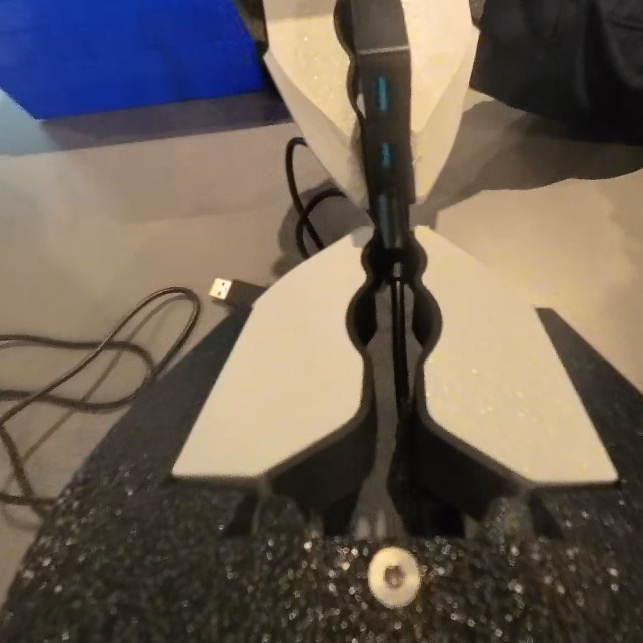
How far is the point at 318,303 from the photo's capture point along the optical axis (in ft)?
0.322

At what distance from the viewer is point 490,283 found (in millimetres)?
98

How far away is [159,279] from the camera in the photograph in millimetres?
305

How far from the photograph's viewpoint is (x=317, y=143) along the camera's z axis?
0.434 ft

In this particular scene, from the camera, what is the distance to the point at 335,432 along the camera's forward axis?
7.3 centimetres

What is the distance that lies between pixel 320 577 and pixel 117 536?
0.028 meters

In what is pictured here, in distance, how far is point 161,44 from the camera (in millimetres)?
328

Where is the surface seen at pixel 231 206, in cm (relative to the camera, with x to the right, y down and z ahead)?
(-6.0, -8.3, 32.0)

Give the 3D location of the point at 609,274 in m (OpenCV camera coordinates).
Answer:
(0.168, -0.028, 0.235)

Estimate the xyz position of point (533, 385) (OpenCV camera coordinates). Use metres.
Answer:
(0.037, 0.011, 0.075)

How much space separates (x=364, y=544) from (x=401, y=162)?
8.4 cm

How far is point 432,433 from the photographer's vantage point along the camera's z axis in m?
0.071

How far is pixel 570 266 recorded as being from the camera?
0.797 feet

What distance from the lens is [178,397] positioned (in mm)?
82

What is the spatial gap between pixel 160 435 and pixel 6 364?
27.4 centimetres
